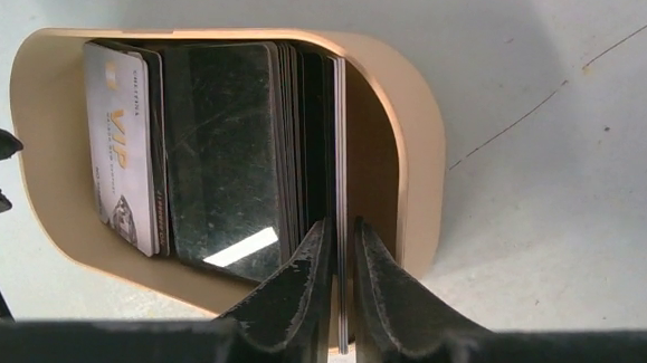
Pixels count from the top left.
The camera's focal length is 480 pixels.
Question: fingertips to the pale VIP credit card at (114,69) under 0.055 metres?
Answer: No.

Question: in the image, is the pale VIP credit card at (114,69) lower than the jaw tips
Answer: No.

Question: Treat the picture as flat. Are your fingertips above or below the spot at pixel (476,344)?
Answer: Above.

